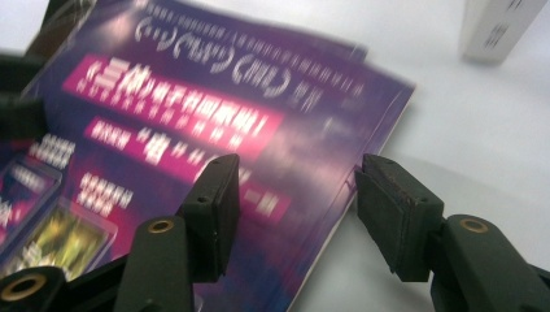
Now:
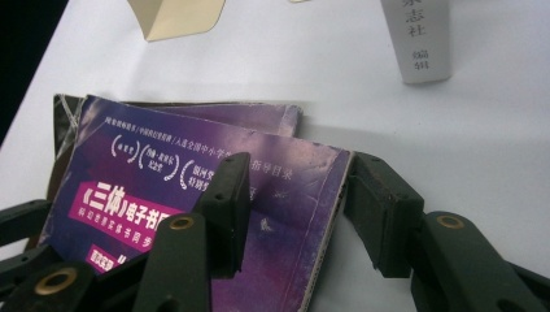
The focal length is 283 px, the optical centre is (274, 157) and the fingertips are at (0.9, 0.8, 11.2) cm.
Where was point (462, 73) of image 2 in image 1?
[515, 62]
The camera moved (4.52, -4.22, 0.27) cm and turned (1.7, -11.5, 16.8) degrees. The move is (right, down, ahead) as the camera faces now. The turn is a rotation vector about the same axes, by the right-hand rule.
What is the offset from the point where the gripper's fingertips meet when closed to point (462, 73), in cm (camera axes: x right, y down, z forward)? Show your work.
Same point in image 1: (515, 62)
Lens distortion: small
Without the rotation = (515, 62) rotated by (-1.7, 11.5, -16.8) degrees = (580, -35)
Shift in x = 580 - 462 = 118 px
Pixels from centre = 580 - 274 = 306 px
Depth = (focal length · move right - pixels from centre · move ahead) / shift = (283 · 4.52 - 306 · 0.27) / 118 = (1279.16 - 82.62) / 118 = 1196.54 / 118 = 10.1 cm
Right of the camera = (x - centre x) · depth / focal length = (462 - 274) · 10.1 / 283 = 6.7 cm
Down from the camera = (y - centre y) · depth / focal length = (73 - 157) · 10.1 / 283 = -3.0 cm
From the fingertips = (right, down, depth) - fingertips = (6.7, -3.0, 10.1) - (0.9, 0.8, 11.2) = (5.8, -3.8, -1.1) cm
Between the fingers? no
